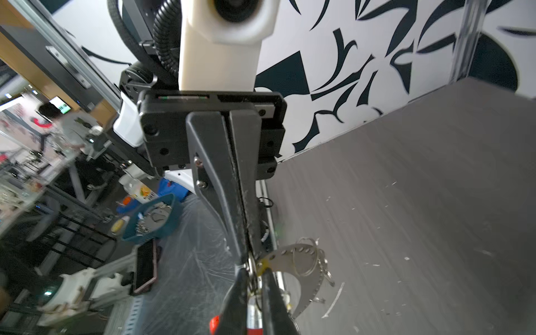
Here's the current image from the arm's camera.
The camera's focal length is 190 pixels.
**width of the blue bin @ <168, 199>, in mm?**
256 mm

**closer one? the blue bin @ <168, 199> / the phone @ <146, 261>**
the phone

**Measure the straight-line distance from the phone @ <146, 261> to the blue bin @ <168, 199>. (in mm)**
229 mm

